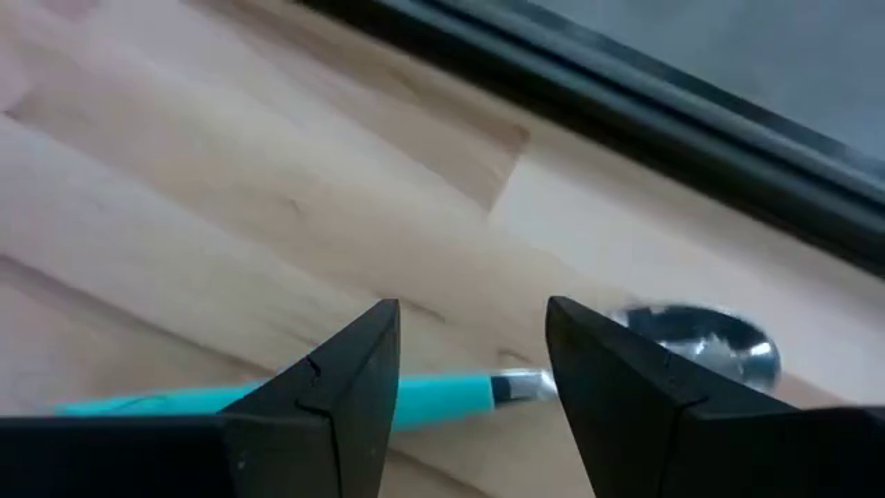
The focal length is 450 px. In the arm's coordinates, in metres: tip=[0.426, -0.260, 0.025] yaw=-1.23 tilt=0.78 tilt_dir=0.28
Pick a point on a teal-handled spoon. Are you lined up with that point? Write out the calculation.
Teal-handled spoon: pixel (443, 396)
Where the gripper would land if lowered vertically: (468, 349)
Gap right in the picture ≈ -0.009 m
Gap up in the picture ≈ -0.015 m
Picture right, in the arm's axes = (cos(yaw), sin(yaw)) = (cos(-1.23), sin(-1.23)) = (0.334, -0.942)
Picture up, in the arm's axes = (-sin(yaw), cos(yaw)) = (0.942, 0.334)
Move = gap right × picture right + gap up × picture up = -0.009 × (0.334, -0.942) + (-0.015) × (0.942, 0.334) = (-0.017, 0.003) m
Goal = tip + move = (0.426, -0.260) + (-0.017, 0.003) = (0.409, -0.257) m
Distance to move = √((-0.017)² + 0.003²) = 0.017 m
Lined up (within 0.02 m)? 0.017 < 0.02, so yes
